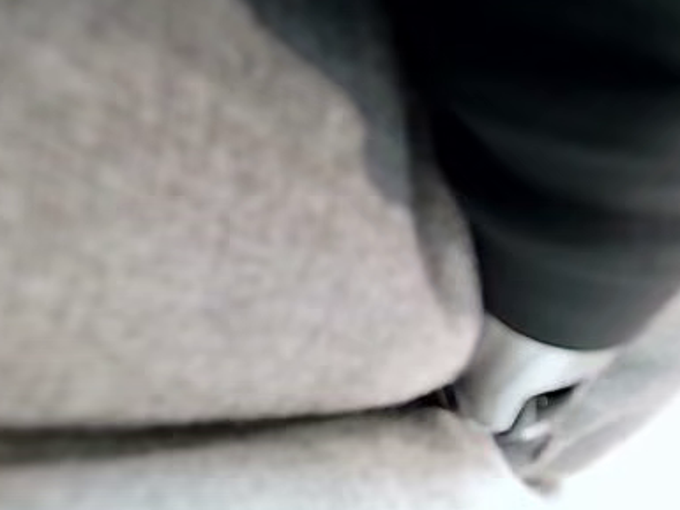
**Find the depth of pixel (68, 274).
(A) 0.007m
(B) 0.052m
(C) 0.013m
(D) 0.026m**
B

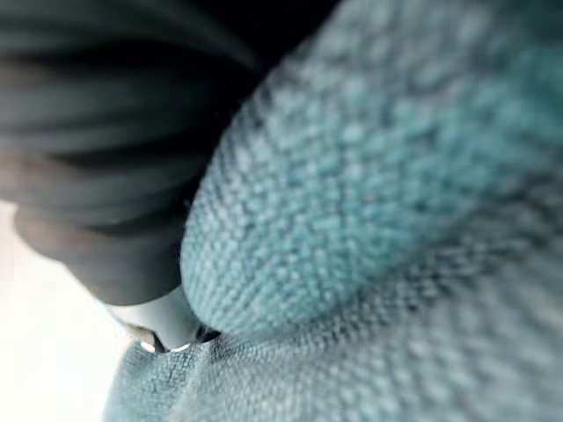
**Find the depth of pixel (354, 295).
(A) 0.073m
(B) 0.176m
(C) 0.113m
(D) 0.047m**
D

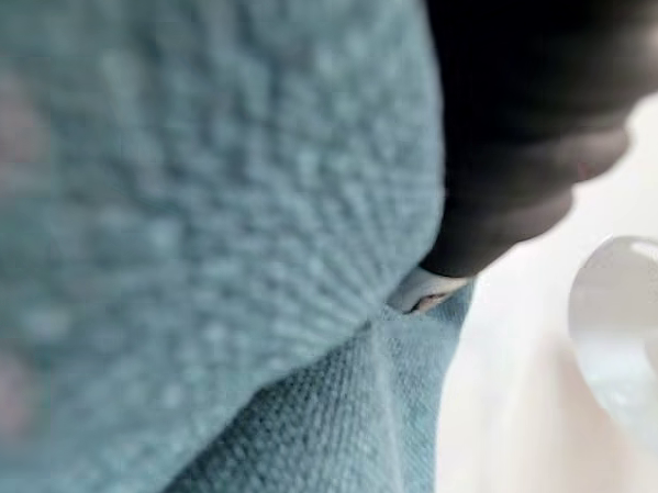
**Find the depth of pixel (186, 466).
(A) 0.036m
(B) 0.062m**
B

